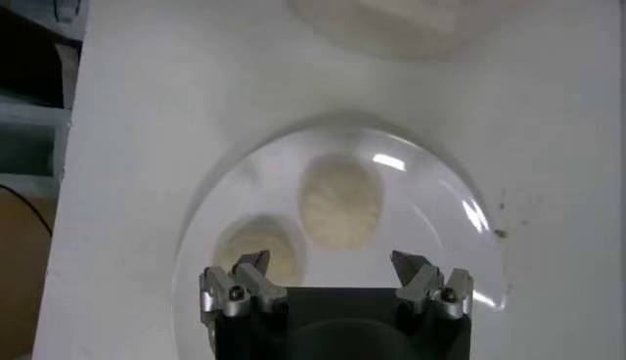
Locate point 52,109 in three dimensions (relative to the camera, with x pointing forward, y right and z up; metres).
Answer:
(0.755, -0.629, 0.172)

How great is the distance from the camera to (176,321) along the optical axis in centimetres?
28.5

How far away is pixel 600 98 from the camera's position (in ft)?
1.216

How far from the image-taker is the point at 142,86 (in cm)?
31.1

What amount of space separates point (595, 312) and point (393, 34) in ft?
1.234

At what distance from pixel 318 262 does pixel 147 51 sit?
268 mm

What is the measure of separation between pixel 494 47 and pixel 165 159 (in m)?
0.374

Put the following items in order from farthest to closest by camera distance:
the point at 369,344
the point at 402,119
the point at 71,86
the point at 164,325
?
the point at 71,86
the point at 402,119
the point at 164,325
the point at 369,344

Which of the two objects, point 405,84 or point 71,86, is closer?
point 405,84

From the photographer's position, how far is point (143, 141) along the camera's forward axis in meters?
0.307

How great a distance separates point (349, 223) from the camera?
32.2 centimetres

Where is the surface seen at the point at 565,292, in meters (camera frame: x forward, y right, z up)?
(0.348, 0.273, -0.121)

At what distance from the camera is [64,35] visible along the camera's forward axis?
0.768 meters

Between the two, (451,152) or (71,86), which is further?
(71,86)

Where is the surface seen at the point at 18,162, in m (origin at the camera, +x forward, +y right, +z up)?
(0.758, -0.712, 0.044)

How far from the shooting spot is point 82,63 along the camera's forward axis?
305mm

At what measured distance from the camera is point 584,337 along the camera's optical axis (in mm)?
347

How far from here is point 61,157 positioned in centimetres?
77.5

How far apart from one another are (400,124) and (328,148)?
0.087 meters

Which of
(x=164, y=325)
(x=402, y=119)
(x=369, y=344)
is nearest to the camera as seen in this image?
(x=369, y=344)

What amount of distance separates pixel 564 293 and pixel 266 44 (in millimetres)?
418

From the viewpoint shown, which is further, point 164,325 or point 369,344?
point 164,325

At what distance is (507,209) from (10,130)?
1.018 metres
